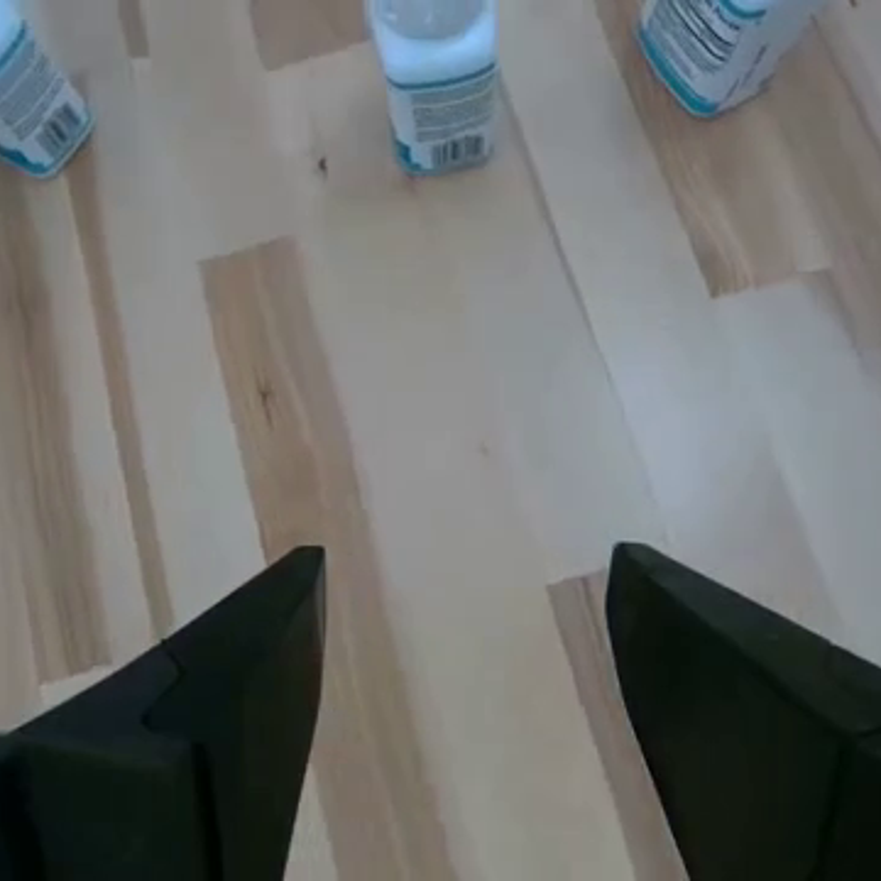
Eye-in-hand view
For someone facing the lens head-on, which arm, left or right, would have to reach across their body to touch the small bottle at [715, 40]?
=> right
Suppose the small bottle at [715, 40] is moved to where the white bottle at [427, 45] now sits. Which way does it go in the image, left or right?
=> left
